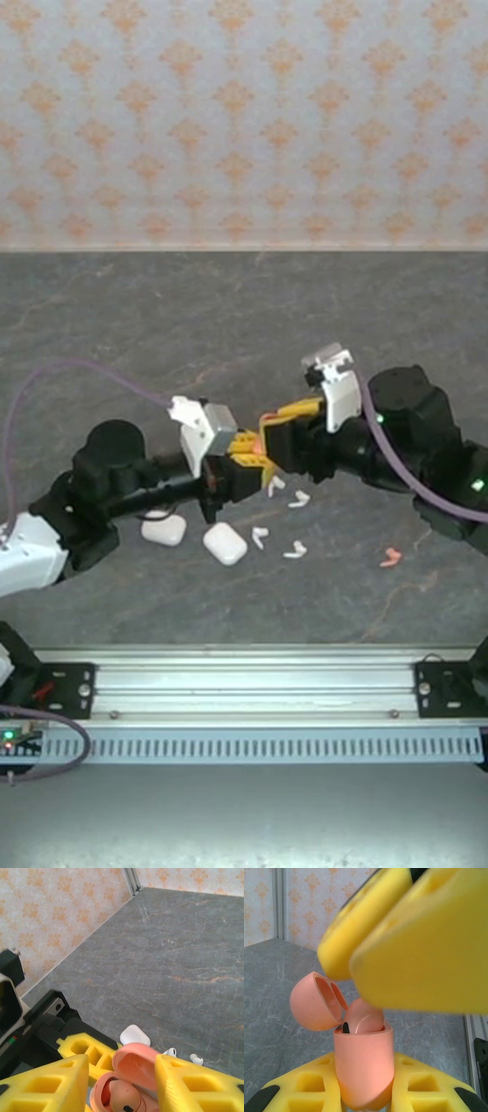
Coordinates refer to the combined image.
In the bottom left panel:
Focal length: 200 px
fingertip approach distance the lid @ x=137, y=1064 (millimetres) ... 8
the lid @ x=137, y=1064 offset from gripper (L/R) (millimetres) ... 8 to the right
